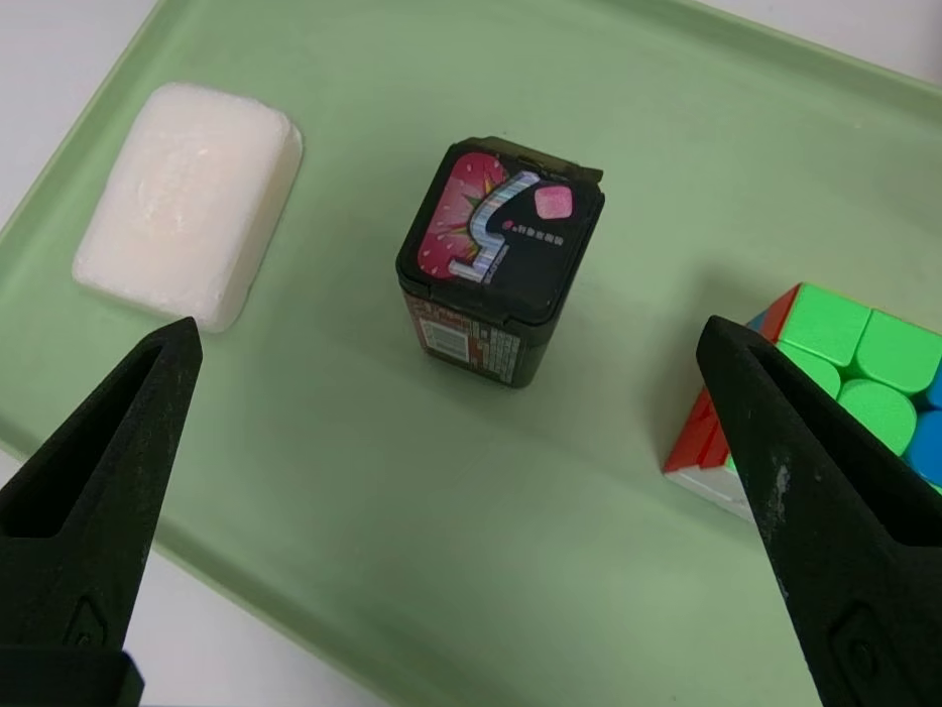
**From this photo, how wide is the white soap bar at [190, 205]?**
0.063 m

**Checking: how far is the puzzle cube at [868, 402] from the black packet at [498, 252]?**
0.100 m

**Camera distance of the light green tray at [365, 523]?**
0.227 m

